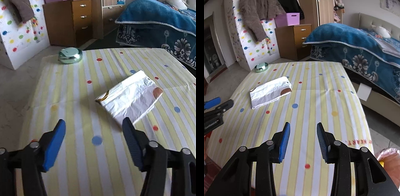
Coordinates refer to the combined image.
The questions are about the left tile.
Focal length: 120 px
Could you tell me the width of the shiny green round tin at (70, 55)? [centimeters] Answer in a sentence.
I'd estimate 6.3 cm.

